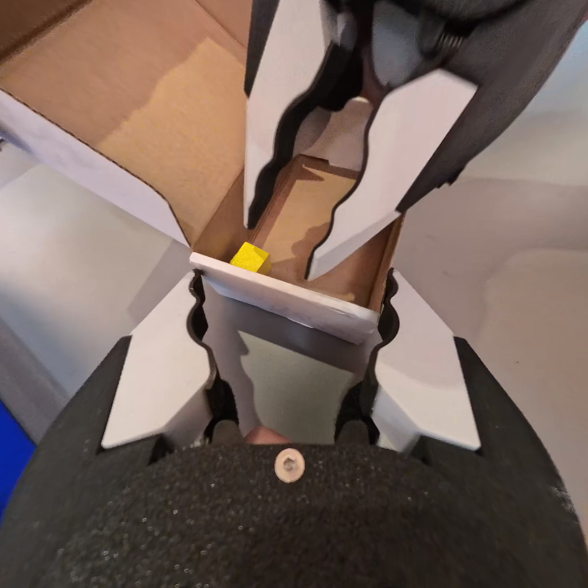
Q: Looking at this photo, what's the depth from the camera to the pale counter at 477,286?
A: 6.9 in or so.
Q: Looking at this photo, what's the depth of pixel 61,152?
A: 3.7 in or so.
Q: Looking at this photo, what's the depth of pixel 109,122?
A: 4.8 in or so.
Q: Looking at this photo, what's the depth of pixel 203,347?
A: 3.2 in or so.
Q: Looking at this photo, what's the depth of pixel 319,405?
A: 5.9 in or so.
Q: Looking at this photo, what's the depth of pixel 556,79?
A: 10.2 in or so.
